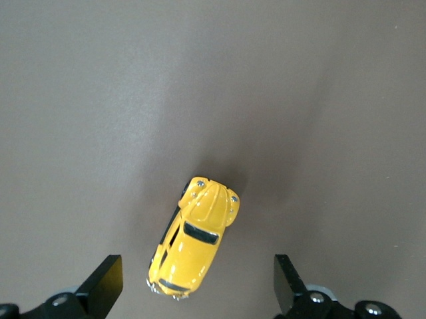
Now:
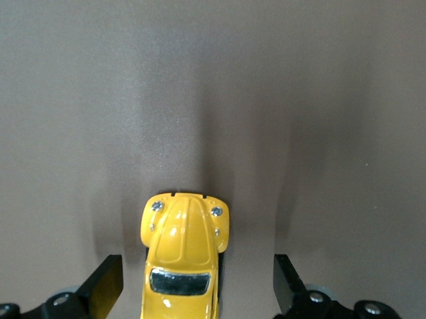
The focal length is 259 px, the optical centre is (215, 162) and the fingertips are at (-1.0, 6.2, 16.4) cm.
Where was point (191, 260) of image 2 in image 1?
[211, 223]
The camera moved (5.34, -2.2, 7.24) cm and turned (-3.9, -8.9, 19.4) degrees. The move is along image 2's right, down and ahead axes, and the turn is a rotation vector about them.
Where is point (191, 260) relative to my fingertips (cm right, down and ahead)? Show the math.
Match in image 1: (211, 223)
Lens distortion: small
Corrected for the turn = (211, 223) rotated by (3.9, 8.9, -19.4) degrees = (268, 197)
Disparity in x = 268 - 191 = 77 px
Pixels from centre = 268 - 215 = 53 px
Depth = (focal length * move right - pixels from centre * move ahead) / disparity = (259 * 5.34 - 53 * 7.24) / 77 = (1383.06 - 383.72) / 77 = 999.34 / 77 = 13.0 cm
Right of the camera = (x - centre x) * depth / focal length = (191 - 215) * 13.0 / 259 = -1.2 cm
Down from the camera = (y - centre y) * depth / focal length = (260 - 162) * 13.0 / 259 = 4.9 cm
Offset = (right, down, depth) - fingertips = (-1.2, 4.9, 13.0) - (-1.0, 6.2, 16.4) = (-0.2, -1.3, -3.4) cm
Between the fingers? maybe
